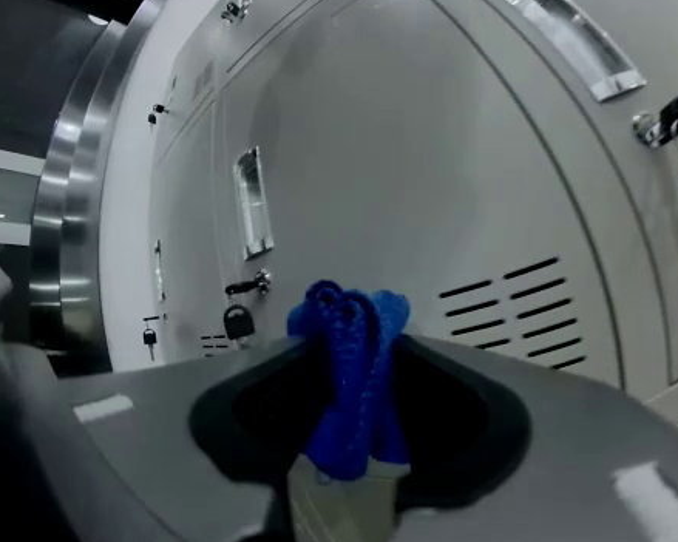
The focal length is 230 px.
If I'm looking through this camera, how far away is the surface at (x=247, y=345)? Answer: 22.3 cm
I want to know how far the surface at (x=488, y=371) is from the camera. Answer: 6.6 cm
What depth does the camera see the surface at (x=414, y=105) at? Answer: 12.0 cm
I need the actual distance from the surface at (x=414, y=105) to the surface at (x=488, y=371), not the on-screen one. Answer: 14.8 cm
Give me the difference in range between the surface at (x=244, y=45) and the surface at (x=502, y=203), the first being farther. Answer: 12.8 cm
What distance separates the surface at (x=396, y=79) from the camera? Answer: 12.4 cm
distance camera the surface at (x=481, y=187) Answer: 10.6 cm
